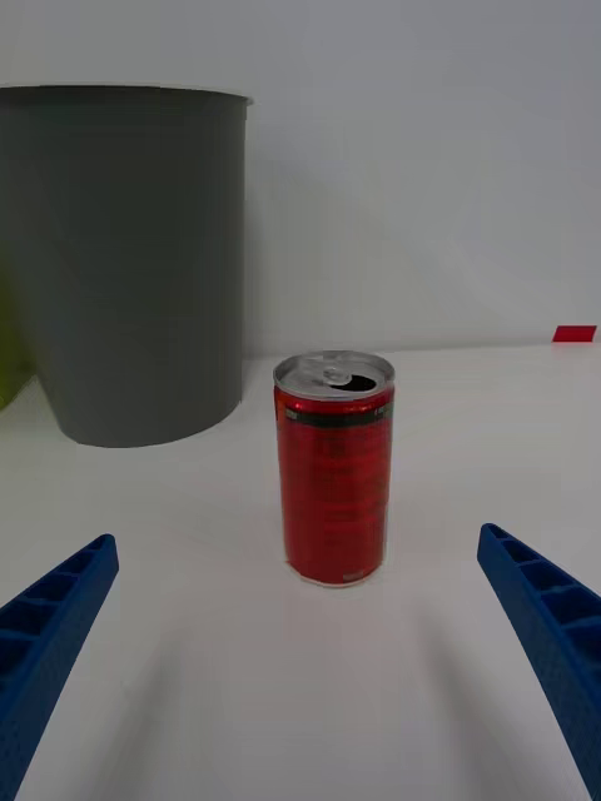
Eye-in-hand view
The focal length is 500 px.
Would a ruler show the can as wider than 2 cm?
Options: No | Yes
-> Yes
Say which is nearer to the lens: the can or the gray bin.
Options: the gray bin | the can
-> the can
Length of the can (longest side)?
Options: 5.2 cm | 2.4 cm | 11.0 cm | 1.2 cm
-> 11.0 cm
